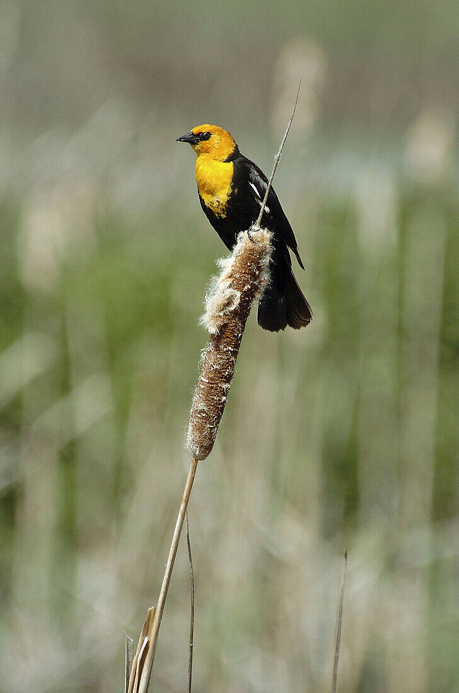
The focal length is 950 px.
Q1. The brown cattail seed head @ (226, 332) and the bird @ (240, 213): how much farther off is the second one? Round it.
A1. about 0.20m

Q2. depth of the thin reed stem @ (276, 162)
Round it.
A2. about 0.76m

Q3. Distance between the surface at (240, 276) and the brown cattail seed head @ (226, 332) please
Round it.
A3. about 0.05m

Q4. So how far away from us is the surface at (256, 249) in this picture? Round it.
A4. about 0.84m

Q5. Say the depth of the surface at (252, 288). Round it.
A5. about 0.82m

